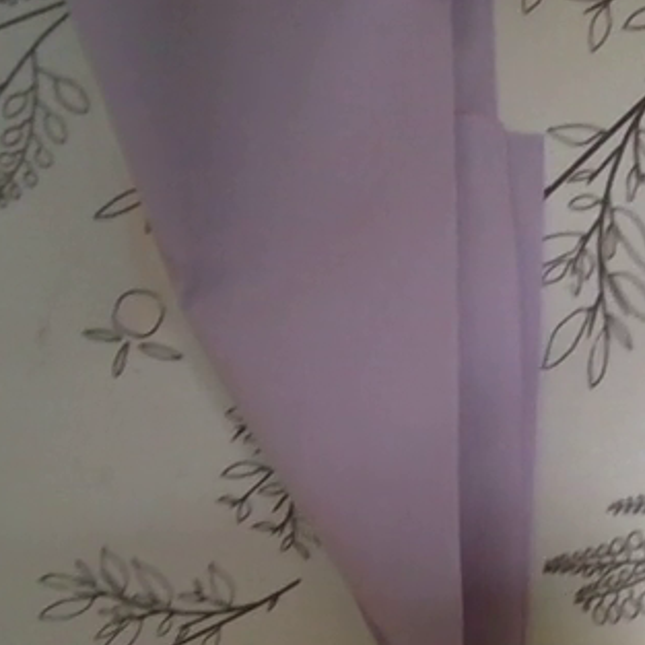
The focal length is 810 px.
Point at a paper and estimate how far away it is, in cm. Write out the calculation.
Location: (332, 248)
Edges: (221, 376), (541, 256)
Size in the image = sqrt((541 - 221)^2 + (376 - 256)^2) = 342 px
True size ≈ 3.9 cm
Distance = focal length * true size / size in the image = 810 * 3.9 / 342 = 9.2 cm
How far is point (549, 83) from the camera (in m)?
0.090
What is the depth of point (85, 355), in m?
0.093
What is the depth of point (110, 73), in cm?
9.0
